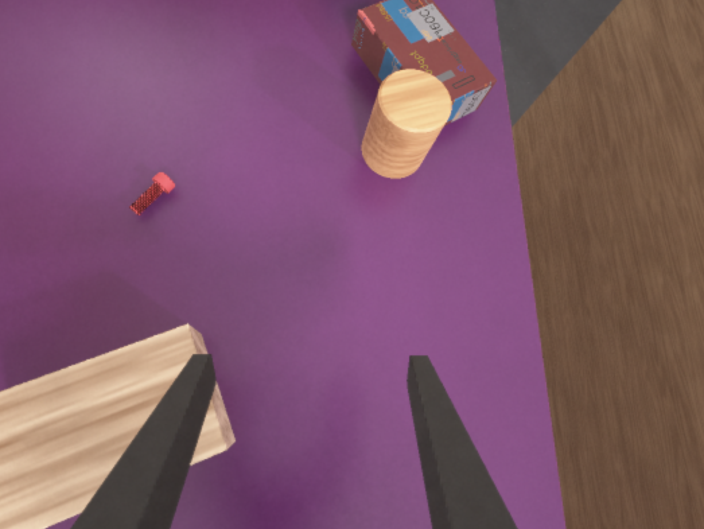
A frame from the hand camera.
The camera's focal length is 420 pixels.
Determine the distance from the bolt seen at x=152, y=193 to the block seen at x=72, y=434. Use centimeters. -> about 13.5cm
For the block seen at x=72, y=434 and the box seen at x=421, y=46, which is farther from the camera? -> the box
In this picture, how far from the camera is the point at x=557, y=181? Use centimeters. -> about 70.0cm
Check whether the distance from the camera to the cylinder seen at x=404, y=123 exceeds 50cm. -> no
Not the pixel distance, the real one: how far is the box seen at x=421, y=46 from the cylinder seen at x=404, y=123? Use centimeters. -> about 8.5cm
